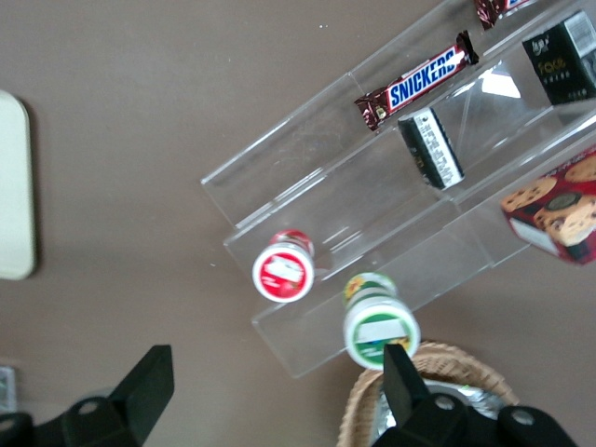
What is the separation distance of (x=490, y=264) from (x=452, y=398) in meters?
0.282

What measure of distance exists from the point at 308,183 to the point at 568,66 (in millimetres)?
294

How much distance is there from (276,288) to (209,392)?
0.330m

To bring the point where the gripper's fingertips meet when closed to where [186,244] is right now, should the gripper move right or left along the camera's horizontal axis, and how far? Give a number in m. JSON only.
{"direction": "left", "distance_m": 0.155}

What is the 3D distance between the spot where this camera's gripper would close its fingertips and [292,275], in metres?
0.175

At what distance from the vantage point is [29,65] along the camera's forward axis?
0.476m

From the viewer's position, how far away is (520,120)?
428 mm

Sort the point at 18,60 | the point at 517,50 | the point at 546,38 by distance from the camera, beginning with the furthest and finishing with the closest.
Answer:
the point at 18,60 → the point at 517,50 → the point at 546,38

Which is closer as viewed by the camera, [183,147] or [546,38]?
[546,38]

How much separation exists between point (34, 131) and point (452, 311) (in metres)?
0.635

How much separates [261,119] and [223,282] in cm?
23.5

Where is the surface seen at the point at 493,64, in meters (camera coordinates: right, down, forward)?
(0.226, -0.189, 0.420)

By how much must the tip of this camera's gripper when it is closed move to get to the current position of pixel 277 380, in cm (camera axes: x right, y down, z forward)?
(-2.9, 18.6, 39.3)

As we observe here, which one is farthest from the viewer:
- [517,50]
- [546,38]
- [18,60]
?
[18,60]

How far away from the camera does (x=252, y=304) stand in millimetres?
524

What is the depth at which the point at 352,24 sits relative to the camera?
438 mm

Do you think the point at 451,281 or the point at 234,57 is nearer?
the point at 451,281

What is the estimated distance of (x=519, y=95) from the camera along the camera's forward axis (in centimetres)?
42.1

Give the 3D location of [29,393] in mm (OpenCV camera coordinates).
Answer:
(-449, 279, 585)

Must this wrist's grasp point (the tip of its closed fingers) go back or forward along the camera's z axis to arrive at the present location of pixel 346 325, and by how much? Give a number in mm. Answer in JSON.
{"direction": "forward", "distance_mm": 126}

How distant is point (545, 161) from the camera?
1.032 feet

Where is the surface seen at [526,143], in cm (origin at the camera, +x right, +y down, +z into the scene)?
(23.5, -8.4, 37.3)

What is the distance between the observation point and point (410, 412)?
104 millimetres

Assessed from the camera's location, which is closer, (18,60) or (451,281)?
(451,281)

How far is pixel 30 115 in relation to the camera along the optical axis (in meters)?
0.489

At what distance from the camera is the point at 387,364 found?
130 millimetres

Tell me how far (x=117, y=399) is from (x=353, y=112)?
1.383ft
